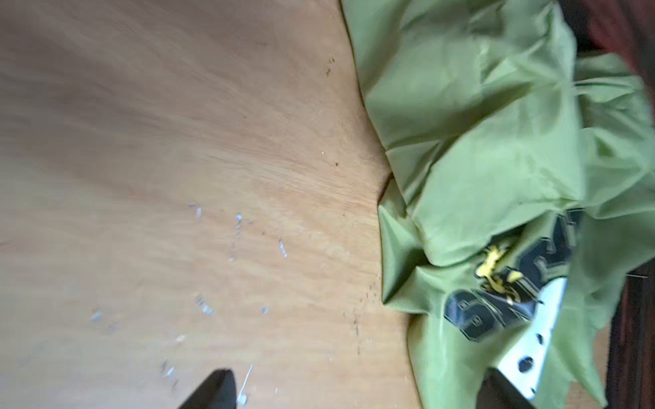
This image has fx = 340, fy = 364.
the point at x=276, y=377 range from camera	207 mm
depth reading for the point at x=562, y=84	168 mm
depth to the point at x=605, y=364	537 mm
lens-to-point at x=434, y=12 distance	193 mm
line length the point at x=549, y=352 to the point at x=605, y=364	316 mm
